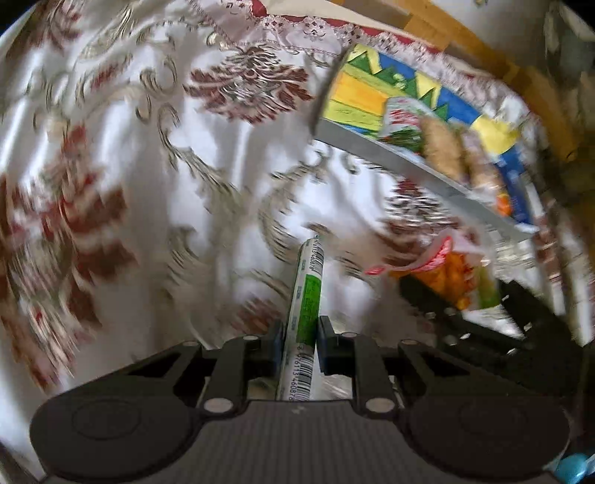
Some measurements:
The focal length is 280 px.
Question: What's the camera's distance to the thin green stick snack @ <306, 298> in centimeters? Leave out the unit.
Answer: 15.4

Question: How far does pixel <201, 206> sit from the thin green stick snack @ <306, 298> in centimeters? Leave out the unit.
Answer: 11.6

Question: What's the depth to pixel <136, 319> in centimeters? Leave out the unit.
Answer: 13.3

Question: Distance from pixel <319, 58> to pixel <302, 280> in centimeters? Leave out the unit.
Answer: 38.7

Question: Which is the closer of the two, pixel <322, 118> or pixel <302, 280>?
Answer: pixel <302, 280>

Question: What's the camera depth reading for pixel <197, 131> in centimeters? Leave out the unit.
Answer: 23.7

